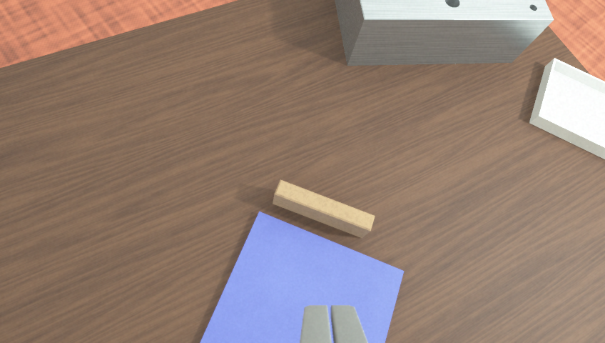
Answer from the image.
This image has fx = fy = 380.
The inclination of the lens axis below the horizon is 67 deg.
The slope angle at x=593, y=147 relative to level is 89 deg.
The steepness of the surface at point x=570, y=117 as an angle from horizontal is 0 deg.
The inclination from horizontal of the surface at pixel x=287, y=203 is 89 deg.
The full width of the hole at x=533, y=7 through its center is 5 mm.
